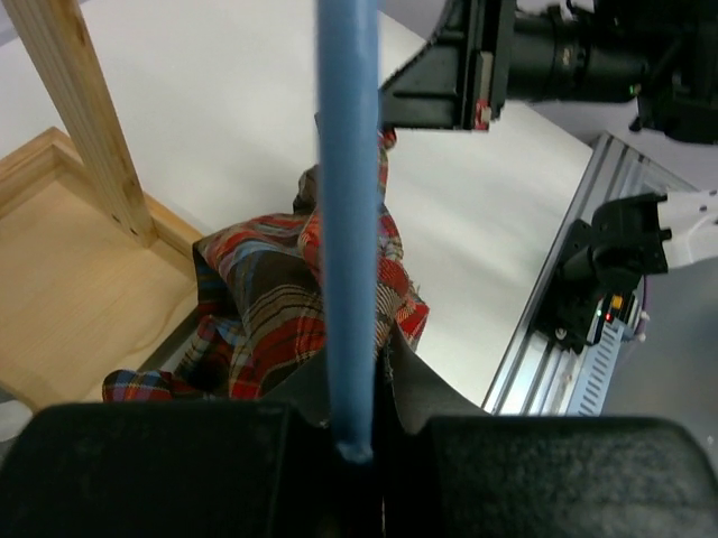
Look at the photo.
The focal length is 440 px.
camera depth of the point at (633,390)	53.2 cm
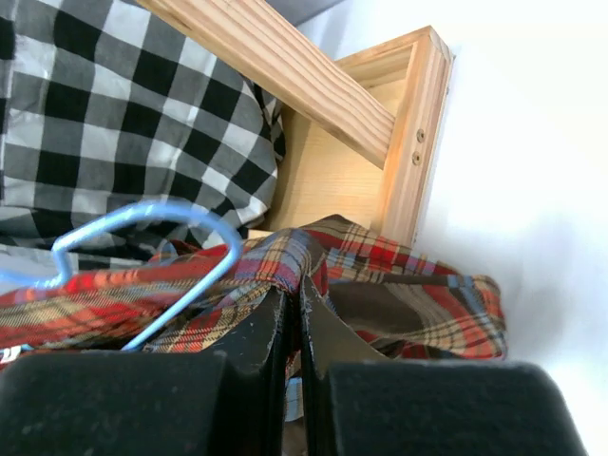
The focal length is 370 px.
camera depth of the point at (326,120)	29.5 cm
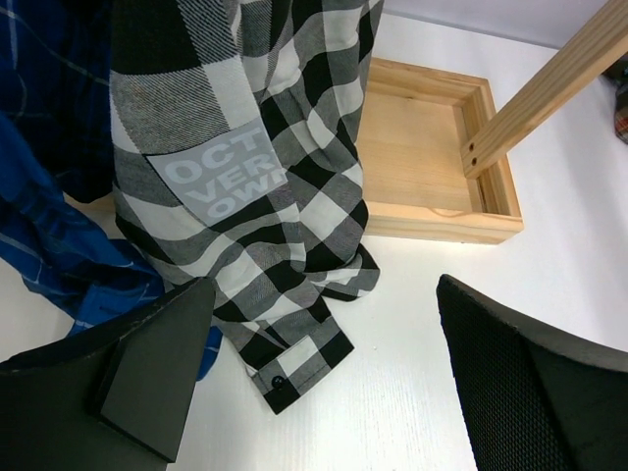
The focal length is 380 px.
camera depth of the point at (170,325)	10.9 cm
